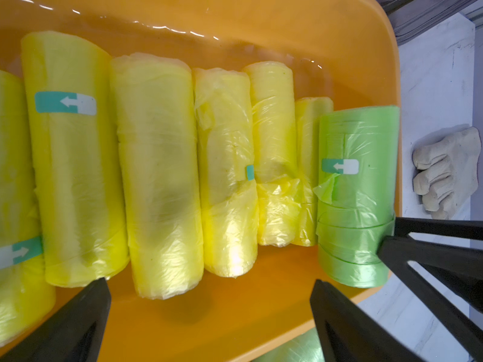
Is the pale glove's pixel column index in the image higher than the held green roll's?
Yes
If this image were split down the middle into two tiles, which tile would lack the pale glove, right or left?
Left
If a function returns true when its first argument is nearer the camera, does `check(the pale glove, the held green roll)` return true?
No
